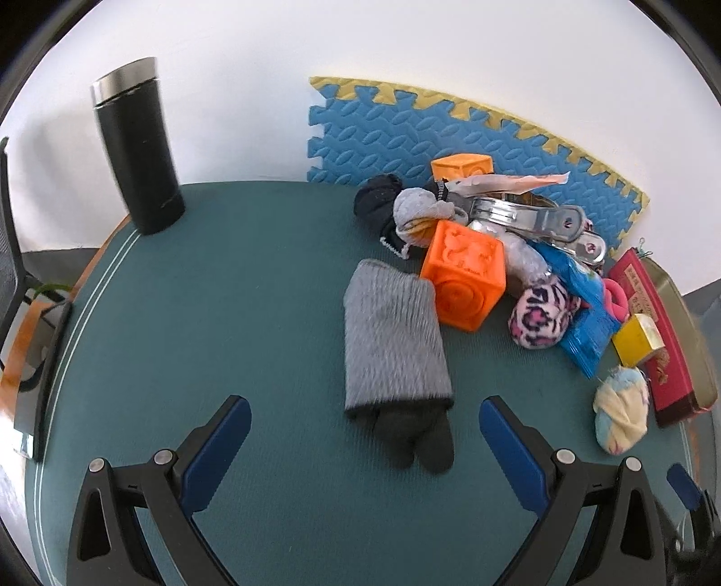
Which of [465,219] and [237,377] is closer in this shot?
[237,377]

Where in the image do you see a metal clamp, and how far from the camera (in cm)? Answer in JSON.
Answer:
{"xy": [532, 217], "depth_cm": 19.6}

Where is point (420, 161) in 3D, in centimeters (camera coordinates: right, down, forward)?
(7.0, -19.0, 30.4)

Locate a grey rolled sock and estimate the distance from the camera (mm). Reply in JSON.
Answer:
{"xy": [397, 356], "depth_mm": 168}

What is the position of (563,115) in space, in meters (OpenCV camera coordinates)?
(0.270, -0.270, 0.228)

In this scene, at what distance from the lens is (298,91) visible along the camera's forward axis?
0.240 meters

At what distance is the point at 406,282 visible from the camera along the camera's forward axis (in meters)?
0.198

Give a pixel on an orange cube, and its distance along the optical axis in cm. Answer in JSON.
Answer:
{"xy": [464, 275], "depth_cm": 19.0}

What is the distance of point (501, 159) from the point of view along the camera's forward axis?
28.7 cm

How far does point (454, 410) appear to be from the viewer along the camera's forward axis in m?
0.196

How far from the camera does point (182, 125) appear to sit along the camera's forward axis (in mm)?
251

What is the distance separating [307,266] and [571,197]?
39.8cm

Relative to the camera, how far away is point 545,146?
26.1 cm

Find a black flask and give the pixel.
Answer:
(135, 149)

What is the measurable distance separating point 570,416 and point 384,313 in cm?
20.9

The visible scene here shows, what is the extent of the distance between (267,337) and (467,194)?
0.720ft

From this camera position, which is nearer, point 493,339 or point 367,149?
point 493,339

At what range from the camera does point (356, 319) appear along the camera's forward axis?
19.0cm

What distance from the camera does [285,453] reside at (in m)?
0.166

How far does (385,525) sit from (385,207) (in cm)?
27.2
